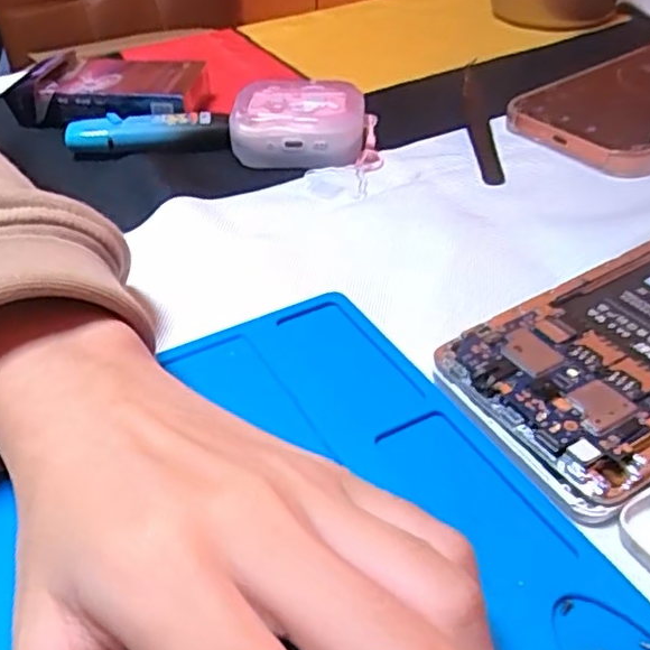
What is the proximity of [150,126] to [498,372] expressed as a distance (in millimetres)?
239

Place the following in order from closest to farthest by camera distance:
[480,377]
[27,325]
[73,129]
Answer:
[27,325]
[480,377]
[73,129]

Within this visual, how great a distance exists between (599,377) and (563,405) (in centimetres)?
1.7

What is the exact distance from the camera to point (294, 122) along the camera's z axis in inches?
13.19

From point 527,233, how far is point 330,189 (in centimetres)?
9.0

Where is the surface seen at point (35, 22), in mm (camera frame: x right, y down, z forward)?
(-468, -486, 1130)

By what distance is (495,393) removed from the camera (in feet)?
0.685

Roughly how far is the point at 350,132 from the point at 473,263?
0.097 metres

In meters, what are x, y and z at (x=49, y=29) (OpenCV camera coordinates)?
(-0.451, -0.483, 1.148)

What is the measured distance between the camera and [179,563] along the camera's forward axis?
0.369 feet

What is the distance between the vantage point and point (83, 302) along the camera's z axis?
0.194 m

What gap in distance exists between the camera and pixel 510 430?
8.04 inches

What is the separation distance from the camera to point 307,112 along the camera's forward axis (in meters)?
0.340

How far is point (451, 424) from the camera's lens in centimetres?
21.4

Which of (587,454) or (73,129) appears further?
(73,129)

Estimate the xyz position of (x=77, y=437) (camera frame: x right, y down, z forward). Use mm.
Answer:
(-58, 26, 162)

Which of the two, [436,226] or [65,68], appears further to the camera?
[65,68]

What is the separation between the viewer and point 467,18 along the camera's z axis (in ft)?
1.782

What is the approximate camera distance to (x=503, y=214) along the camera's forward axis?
31.3cm

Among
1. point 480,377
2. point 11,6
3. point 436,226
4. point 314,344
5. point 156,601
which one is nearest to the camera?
point 156,601

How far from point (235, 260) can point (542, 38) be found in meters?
0.320

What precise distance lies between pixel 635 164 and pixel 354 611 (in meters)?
0.287
